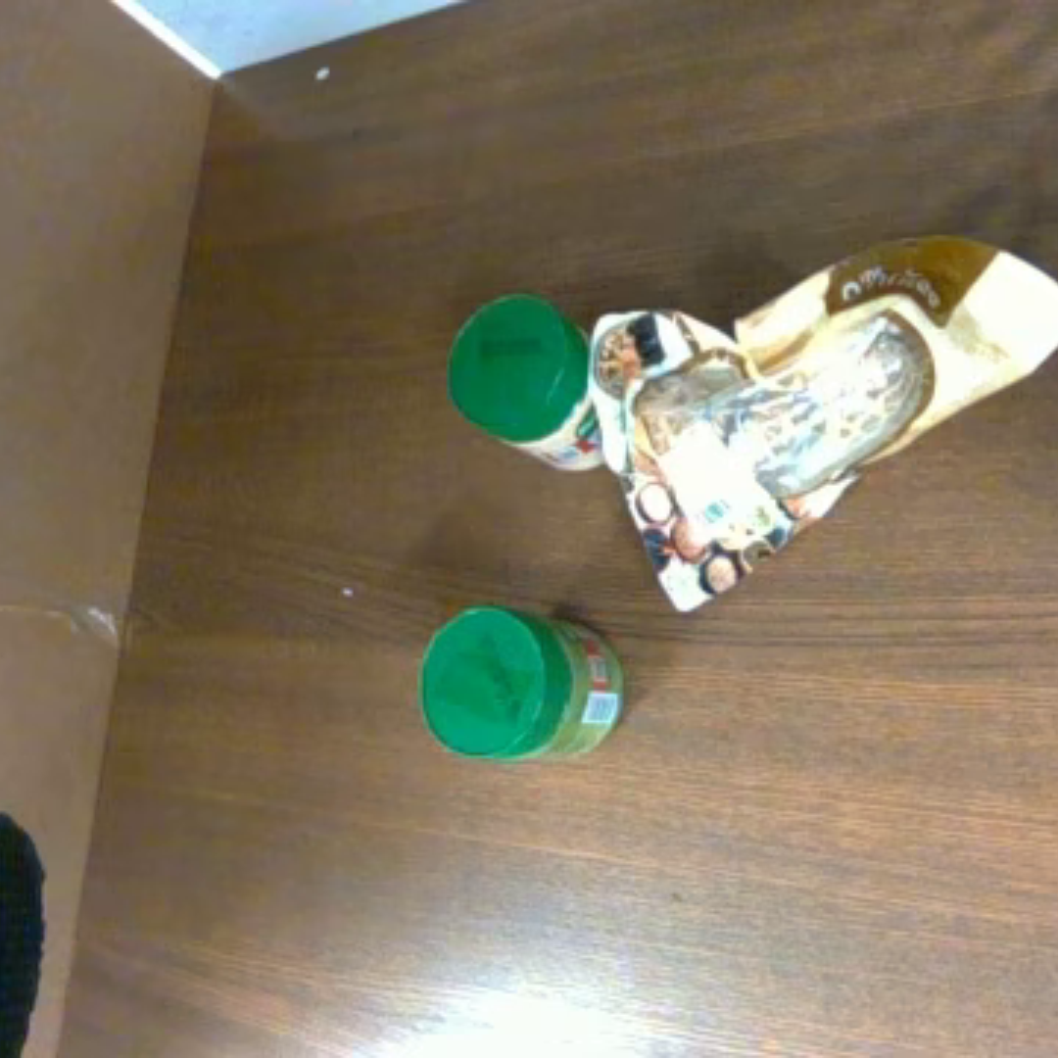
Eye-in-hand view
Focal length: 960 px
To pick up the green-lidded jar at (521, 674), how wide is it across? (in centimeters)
6.1 cm

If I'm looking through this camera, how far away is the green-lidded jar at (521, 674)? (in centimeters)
41.0 cm

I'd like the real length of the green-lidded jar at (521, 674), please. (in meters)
0.094 m

